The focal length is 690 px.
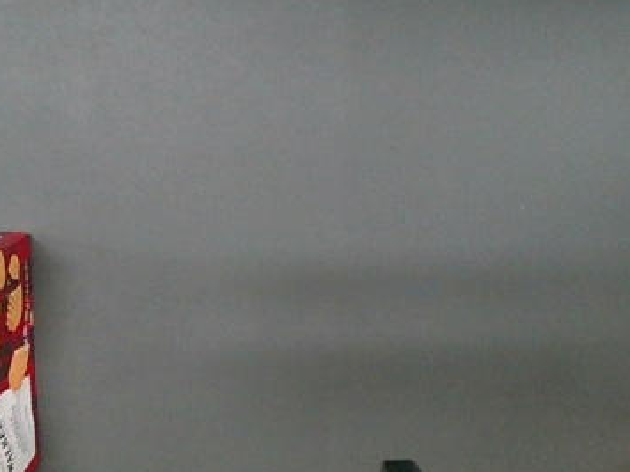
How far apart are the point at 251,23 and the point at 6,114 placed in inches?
7.95

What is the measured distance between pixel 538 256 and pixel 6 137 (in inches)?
17.20

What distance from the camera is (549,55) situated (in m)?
0.566

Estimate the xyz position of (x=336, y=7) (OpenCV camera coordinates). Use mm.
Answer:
(15, -175, 536)

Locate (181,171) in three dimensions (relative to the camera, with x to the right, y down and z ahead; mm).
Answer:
(-106, -51, 536)

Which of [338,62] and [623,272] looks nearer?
[338,62]

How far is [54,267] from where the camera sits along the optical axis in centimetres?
53.2

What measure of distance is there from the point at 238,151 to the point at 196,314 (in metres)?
0.136

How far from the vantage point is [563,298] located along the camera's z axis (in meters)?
0.596

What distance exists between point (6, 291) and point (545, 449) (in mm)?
462

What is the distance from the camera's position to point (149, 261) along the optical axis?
1.777 feet

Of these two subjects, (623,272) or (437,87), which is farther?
(623,272)

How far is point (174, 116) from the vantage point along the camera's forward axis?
52.9cm

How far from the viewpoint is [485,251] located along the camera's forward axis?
580 mm

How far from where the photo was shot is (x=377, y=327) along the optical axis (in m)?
0.575

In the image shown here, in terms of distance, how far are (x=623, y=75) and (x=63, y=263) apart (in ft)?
1.538

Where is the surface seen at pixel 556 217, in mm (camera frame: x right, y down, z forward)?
(192, -15, 585)

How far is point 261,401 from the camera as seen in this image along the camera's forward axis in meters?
0.570

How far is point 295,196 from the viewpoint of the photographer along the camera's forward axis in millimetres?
551

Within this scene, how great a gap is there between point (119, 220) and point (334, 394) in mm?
228
